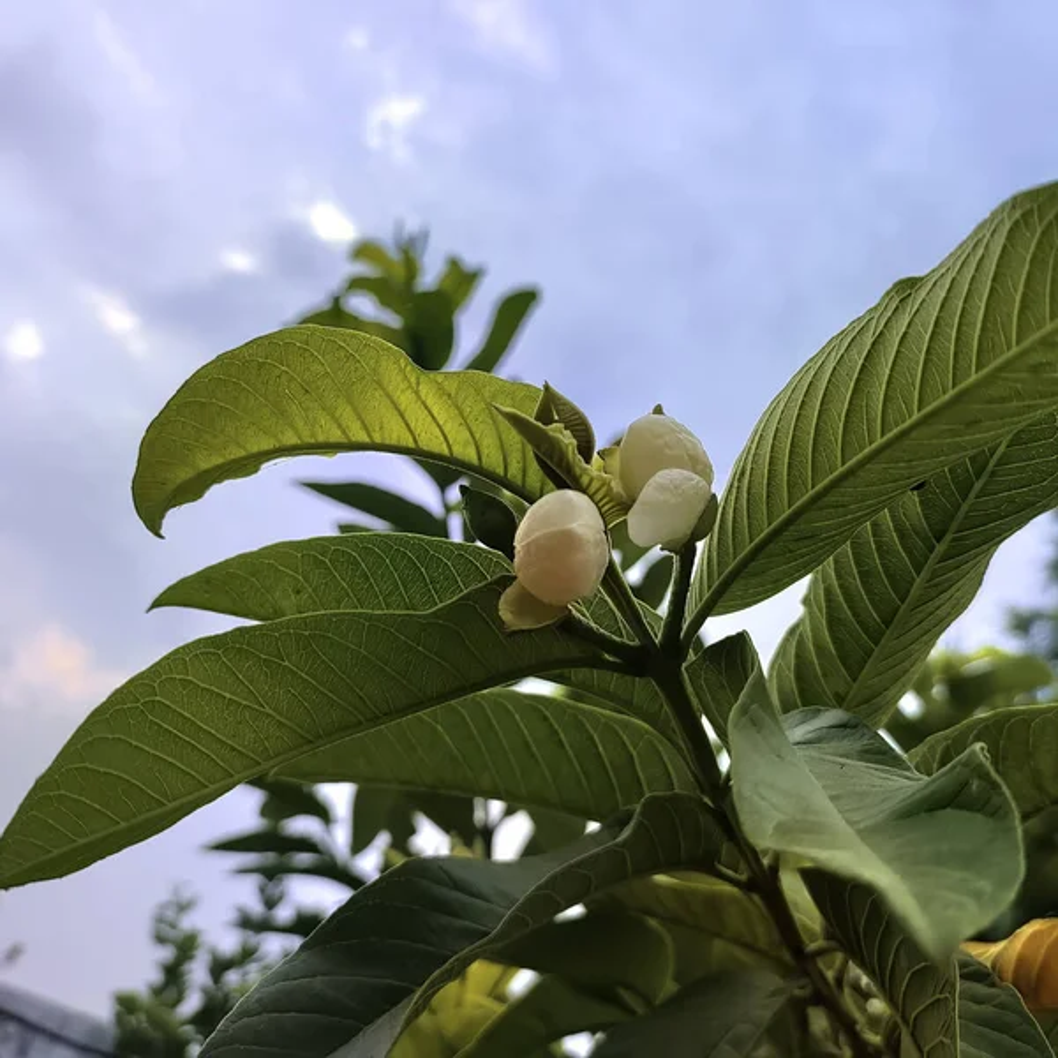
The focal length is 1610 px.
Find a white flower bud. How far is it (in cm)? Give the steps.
Position in the image: (561, 547)
Edges: (554, 605), (570, 489)
Size in the image = √((570 − 554)² + (605 − 489)²) = 117 px
Actual size ≈ 1.4 cm
Depth = focal length × actual size ÷ size in the image = 1610 × 1.4 ÷ 117 = 19.3 cm
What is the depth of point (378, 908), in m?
0.229
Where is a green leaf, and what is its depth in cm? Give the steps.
Position in the image: (327, 418)
Edges: (150, 425), (535, 404)
Size in the image = √((535 − 150)² + (425 − 404)²) = 386 px
Actual size ≈ 5.2 cm
Depth = focal length × actual size ÷ size in the image = 1610 × 5.2 ÷ 386 = 21.7 cm
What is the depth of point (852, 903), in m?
0.220
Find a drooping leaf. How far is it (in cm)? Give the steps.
Position in the image: (512, 757)
Edges: (293, 760), (685, 764)
Size in the image = √((685 − 293)² + (764 − 760)²) = 392 px
Actual size ≈ 6.4 cm
Depth = focal length × actual size ÷ size in the image = 1610 × 6.4 ÷ 392 = 26.3 cm
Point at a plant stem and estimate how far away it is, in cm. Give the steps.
Position in the image: (678, 602)
Edges: (669, 656), (688, 543)
Size in the image = √((688 − 669)² + (656 − 543)²) = 115 px
Actual size ≈ 1.5 cm
Depth = focal length × actual size ÷ size in the image = 1610 × 1.5 ÷ 115 = 21.0 cm
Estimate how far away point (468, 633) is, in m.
0.209
